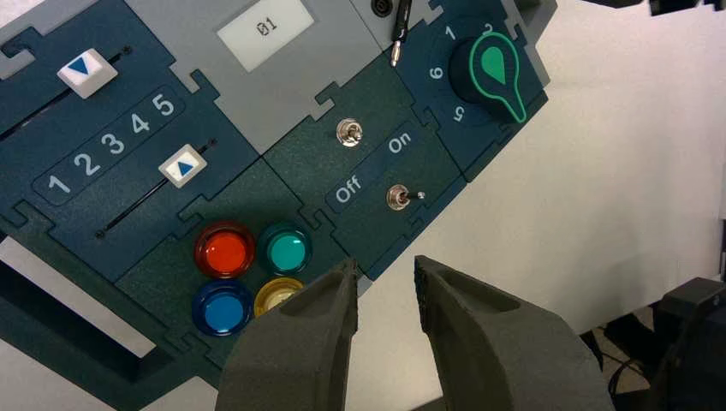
Input: Teleop here, how wide is the top switch at pixel <86, 73> so I can set the jaws, in centimeters? Return JSON.
Output: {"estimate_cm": 1.9}
Input: depth of the top switch at pixel <86, 73>
(Unit: centimeters) Return JSON.
Output: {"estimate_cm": 16.4}
